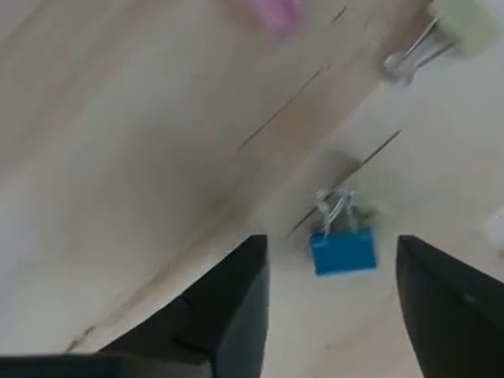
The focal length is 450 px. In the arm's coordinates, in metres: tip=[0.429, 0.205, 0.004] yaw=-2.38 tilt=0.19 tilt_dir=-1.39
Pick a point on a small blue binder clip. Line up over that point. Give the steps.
Small blue binder clip: pixel (342, 252)
Where the gripper would land: (342, 255)
Offset right in the image ≈ -0.001 m
Offset up in the image ≈ 0.001 m
Image right, in the arm's axes = (cos(yaw), sin(yaw)) = (cos(-2.38), sin(-2.38)) = (-0.724, -0.690)
Image up, in the arm's axes = (-sin(yaw), cos(yaw)) = (0.690, -0.724)
Move = offset right × image right + offset up × image up = -0.001 × (-0.724, -0.690) + 0.001 × (0.690, -0.724) = (0.001, 0.000) m
New position = tip + move = (0.429, 0.205) + (0.001, 0.000) = (0.430, 0.205) m
Length of the move = √(0.001² + 0.000²) = 0.001 m
Lined up already (within 0.02 m)? 0.001 < 0.02, so yes
